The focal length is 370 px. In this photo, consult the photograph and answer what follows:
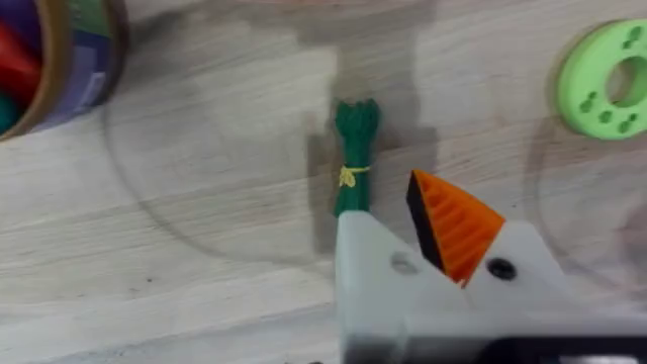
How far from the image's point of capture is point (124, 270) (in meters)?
0.338

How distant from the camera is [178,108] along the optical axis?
312 mm

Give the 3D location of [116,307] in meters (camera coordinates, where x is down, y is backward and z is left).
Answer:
(0.114, -0.344, 0.191)

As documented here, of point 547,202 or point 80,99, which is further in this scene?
point 547,202

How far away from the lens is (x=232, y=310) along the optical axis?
13.71 inches

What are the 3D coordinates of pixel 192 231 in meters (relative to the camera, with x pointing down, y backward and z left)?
(0.041, -0.333, 0.116)

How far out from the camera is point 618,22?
281 mm

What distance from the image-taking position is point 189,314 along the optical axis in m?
0.348

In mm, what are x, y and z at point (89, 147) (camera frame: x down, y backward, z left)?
(-33, -316, 199)

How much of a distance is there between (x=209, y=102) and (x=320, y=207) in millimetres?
132

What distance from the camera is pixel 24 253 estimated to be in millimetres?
332

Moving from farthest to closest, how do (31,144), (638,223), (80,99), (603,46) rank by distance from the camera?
(638,223)
(31,144)
(603,46)
(80,99)

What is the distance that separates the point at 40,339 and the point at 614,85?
55.3 centimetres

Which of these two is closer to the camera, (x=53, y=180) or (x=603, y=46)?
(x=603, y=46)

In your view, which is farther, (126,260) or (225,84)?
(126,260)

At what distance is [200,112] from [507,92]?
26.3 centimetres

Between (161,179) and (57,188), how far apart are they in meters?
0.091

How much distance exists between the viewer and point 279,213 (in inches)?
13.08

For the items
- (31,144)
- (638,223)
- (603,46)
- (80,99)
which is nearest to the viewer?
(80,99)

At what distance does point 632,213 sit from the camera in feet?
1.114

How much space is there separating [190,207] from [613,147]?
1.244 ft

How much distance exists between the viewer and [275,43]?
0.995 feet

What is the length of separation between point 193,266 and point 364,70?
9.14 inches
